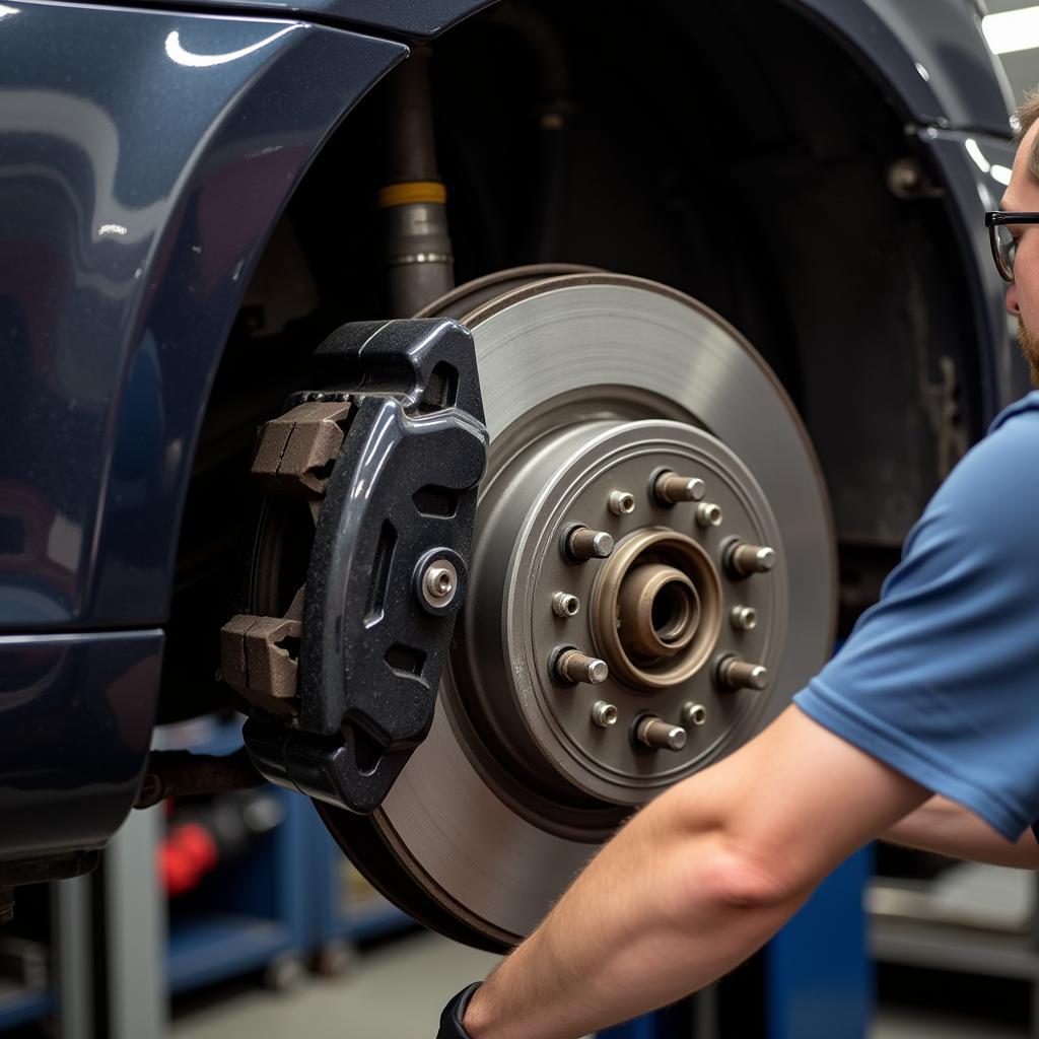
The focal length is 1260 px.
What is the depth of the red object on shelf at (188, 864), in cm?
258.0
